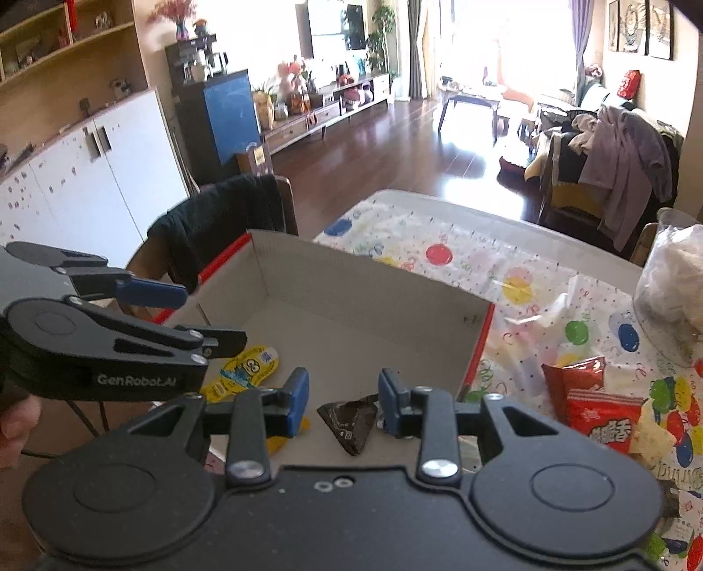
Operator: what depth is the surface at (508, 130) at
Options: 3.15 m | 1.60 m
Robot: 3.15 m
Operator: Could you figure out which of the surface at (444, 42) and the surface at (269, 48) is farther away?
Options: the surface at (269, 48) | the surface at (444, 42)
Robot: the surface at (444, 42)
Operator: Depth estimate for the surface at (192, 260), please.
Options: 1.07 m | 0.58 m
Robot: 0.58 m
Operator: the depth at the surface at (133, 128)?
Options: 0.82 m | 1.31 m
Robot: 1.31 m
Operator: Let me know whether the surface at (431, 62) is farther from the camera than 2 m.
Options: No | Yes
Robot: Yes
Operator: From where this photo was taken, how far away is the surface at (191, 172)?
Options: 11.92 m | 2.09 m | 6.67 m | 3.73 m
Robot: 2.09 m
